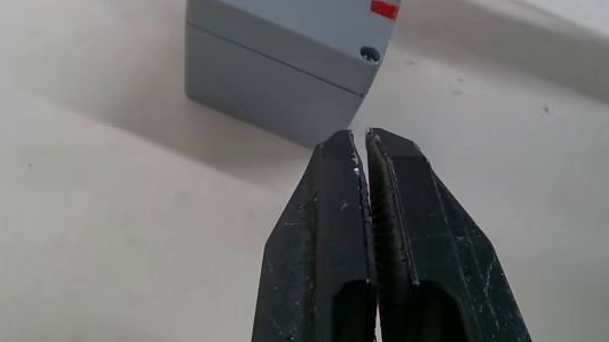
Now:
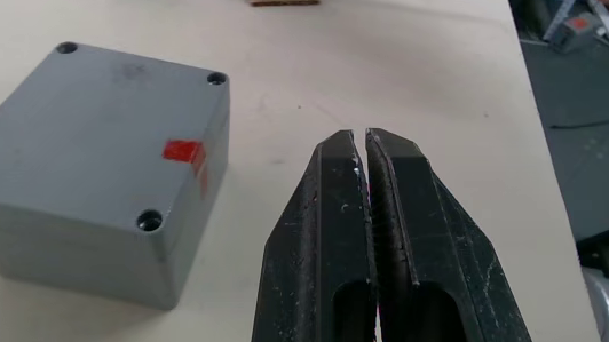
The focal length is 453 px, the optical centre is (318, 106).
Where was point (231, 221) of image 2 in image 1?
[378, 99]
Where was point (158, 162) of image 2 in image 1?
[367, 14]
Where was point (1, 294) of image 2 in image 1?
[191, 109]
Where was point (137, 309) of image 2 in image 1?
[304, 147]
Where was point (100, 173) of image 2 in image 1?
[322, 10]
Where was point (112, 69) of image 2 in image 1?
out of view
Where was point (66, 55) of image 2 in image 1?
out of view
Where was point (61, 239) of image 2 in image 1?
[279, 60]
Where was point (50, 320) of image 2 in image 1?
[233, 139]
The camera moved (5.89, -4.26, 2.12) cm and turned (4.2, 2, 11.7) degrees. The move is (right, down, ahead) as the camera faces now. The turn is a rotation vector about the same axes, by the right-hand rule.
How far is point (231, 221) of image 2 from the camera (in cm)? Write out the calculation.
Match in image 1: (378, 99)
Lens distortion: small
Without the rotation = (378, 99) rotated by (-4.2, -2, -11.7) degrees = (363, 122)
Shift in x = 363 − 231 = 132 px
Pixels from centre = 363 − 318 = 45 px
Depth = (focal length × move right − pixels from centre × move ahead) / shift = (453 × 5.89 − 45 × 2.12) / 132 = (2668.17 − 95.4) / 132 = 2572.77 / 132 = 19.5 cm
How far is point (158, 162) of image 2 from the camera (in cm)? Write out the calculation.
Match in image 1: (367, 14)
Lens distortion: small
Without the rotation = (367, 14) rotated by (-4.2, -2, -11.7) degrees = (335, 42)
Shift in x = 335 − 158 = 177 px
Pixels from centre = 335 − 318 = 17 px
Depth = (focal length × move right − pixels from centre × move ahead) / shift = (453 × 5.89 − 17 × 2.12) / 177 = (2668.17 − 36.04) / 177 = 2632.13 / 177 = 14.9 cm
